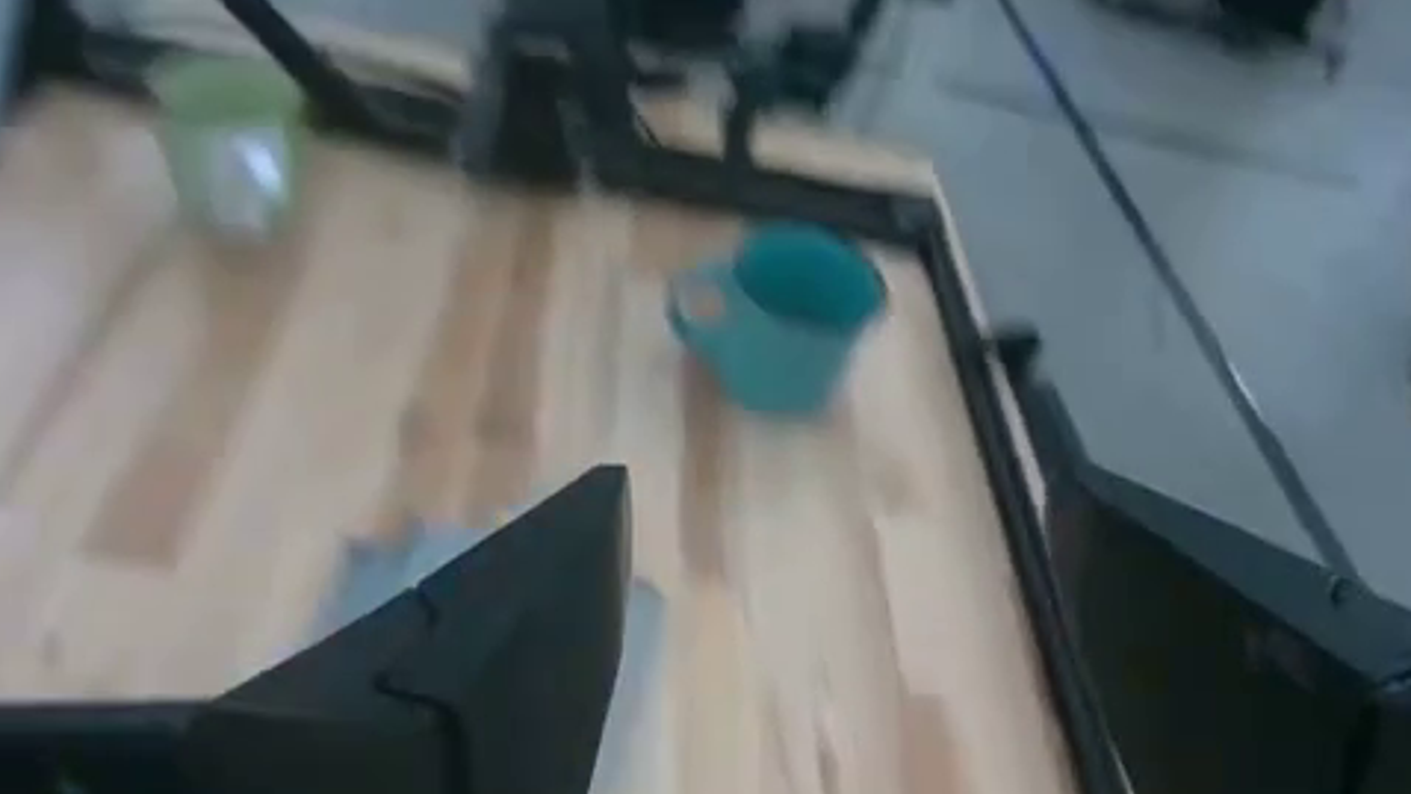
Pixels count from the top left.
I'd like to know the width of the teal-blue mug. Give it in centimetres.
12.0 cm
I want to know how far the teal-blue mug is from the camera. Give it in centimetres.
62.7 cm
